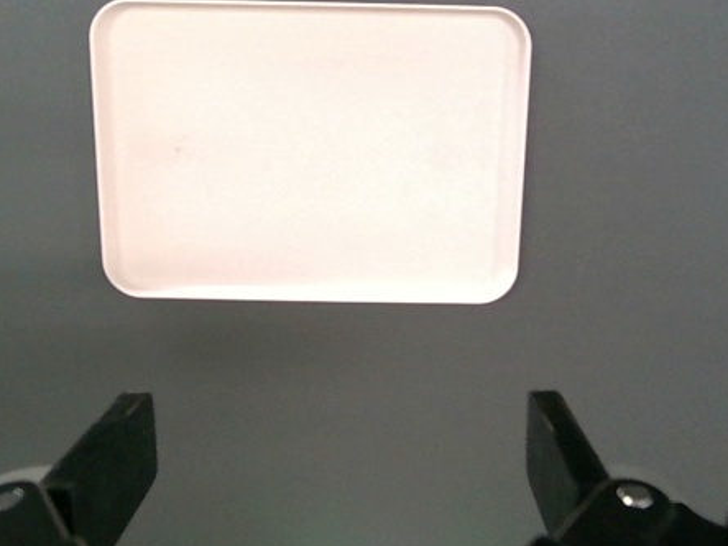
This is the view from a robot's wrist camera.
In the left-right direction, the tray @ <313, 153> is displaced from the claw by 0.046 meters to the left.
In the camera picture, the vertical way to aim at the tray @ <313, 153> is up.
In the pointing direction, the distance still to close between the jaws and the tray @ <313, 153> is 0.412 meters.
